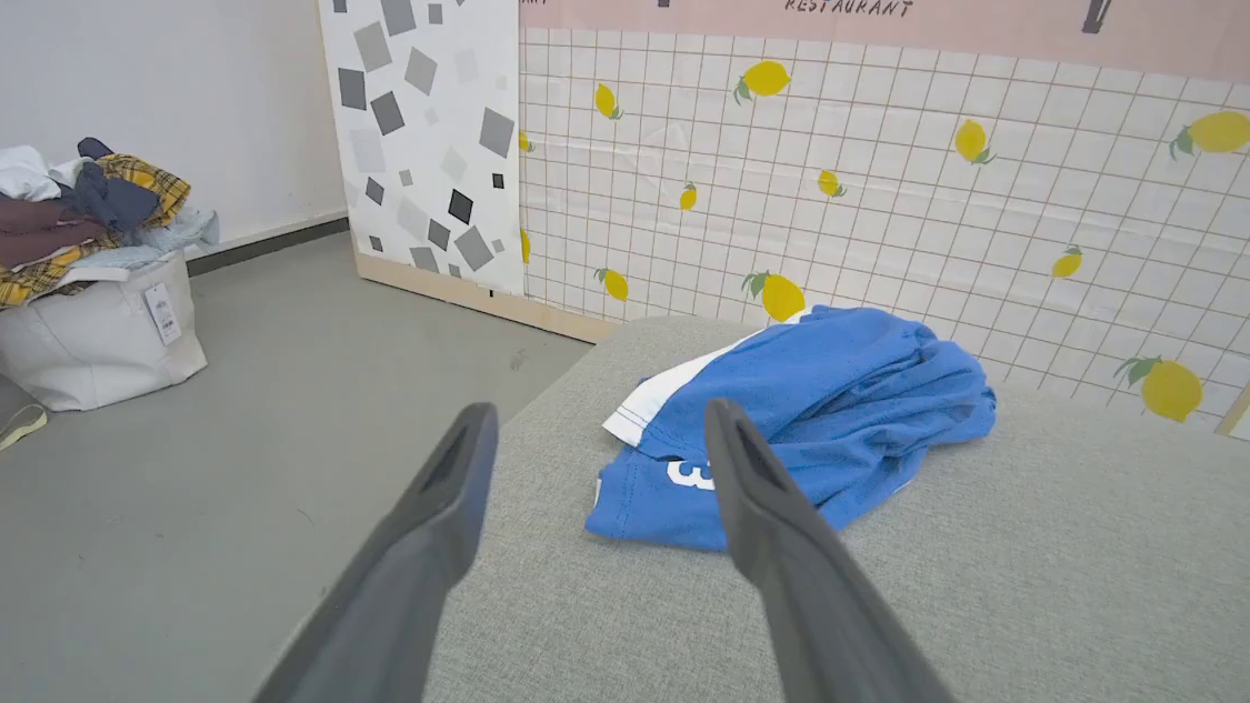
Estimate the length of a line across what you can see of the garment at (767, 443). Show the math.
Real size ≈ 25.2 cm
Endpoints: (587, 521), (971, 356)
Apparent size = sqrt((971 - 587)^2 + (521 - 356)^2) = 418 px
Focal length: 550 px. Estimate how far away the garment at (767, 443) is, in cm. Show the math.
Distance = focal length * real size / apparent size = 550 * 25.2 / 418 = 33.2 cm
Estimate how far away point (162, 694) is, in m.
0.58
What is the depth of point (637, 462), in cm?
33.5
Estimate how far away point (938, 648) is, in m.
0.24
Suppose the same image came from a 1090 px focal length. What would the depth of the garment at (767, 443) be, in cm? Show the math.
Distance = focal length * real size / apparent size = 1090 * 25.2 / 418 = 65.7 cm
